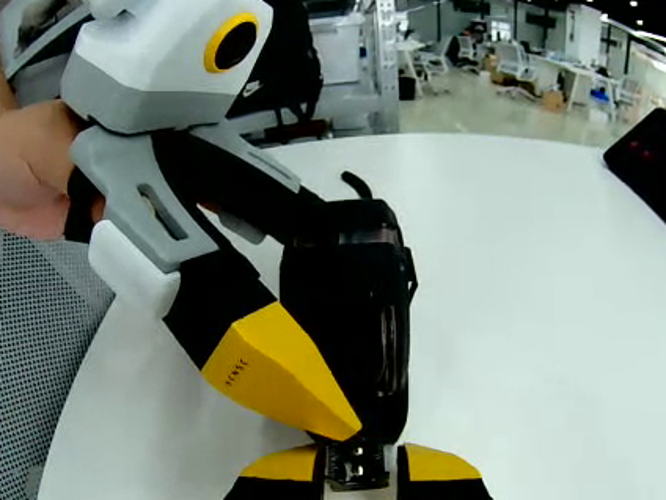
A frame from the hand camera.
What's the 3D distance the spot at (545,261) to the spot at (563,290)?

approx. 3.1 centimeters

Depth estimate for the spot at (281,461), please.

approx. 8.6 centimeters

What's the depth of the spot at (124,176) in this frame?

approx. 9.2 centimeters

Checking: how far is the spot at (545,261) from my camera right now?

approx. 21.6 centimeters

